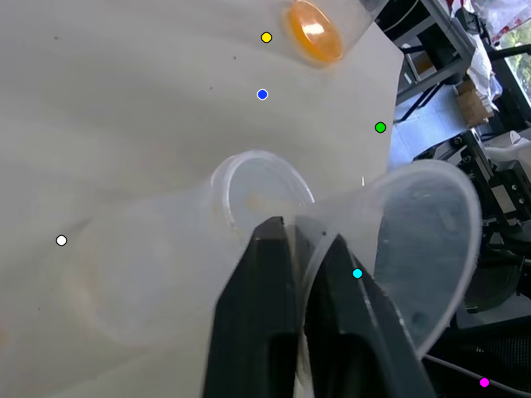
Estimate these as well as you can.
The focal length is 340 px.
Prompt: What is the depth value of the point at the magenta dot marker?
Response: The image puts the point at the magenta dot marker at a depth of 0.475 m.

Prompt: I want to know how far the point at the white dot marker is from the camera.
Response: The camera sees the point at the white dot marker at a depth of 0.175 m.

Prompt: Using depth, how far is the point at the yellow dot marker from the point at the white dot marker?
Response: The distance of the point at the yellow dot marker from the point at the white dot marker is about 0.273 m.

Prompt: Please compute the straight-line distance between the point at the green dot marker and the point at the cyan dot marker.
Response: The point at the green dot marker and the point at the cyan dot marker are 0.395 m apart.

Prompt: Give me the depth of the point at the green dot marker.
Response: The camera depth at the point at the green dot marker is 0.426 m.

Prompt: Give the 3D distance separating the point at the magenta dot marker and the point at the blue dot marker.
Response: Measured in 3D, the distance from the point at the magenta dot marker to the point at the blue dot marker is 0.501 m.

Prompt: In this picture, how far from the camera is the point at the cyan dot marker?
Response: The distance between the camera and the point at the cyan dot marker comes out to 0.066 m.

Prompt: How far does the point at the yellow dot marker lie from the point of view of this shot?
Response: The point at the yellow dot marker sits 0.344 m from the camera.

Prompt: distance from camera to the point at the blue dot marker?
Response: Measured from the camera, the point at the blue dot marker is 0.314 m away.

